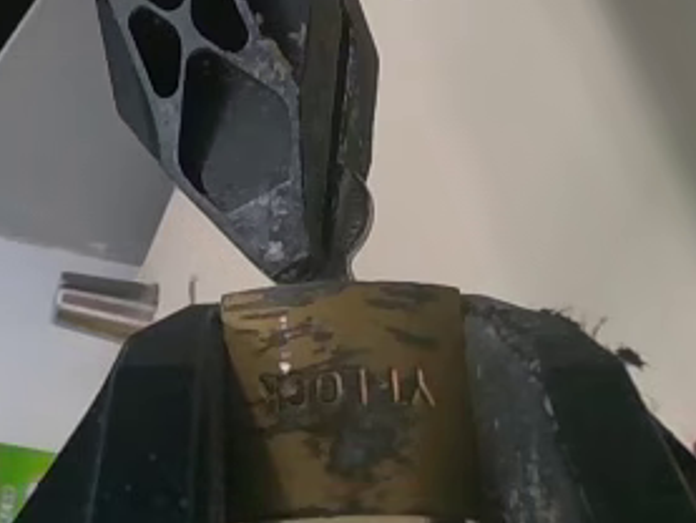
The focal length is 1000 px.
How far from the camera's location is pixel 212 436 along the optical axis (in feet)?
0.25

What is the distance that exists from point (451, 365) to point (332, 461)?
1.4cm

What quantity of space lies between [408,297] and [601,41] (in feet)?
0.62

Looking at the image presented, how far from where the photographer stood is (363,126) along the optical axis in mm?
118

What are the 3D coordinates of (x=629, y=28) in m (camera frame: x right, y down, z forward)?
(0.069, -0.058, 0.250)

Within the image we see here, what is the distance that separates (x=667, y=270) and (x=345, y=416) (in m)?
0.15

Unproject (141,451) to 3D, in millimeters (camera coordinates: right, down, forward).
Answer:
(-15, 13, 70)

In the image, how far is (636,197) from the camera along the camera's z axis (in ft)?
0.78

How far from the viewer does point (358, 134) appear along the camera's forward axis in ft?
0.39

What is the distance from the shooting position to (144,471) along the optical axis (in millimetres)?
68

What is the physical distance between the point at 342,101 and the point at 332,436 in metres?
0.04

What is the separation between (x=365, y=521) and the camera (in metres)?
0.09

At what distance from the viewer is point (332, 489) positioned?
0.09 metres

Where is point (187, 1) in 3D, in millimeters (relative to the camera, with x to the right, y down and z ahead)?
(-19, -31, 117)

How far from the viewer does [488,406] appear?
86 millimetres

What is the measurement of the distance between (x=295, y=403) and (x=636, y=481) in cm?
3.1

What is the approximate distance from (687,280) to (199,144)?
13.5cm

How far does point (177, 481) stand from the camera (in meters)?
0.07
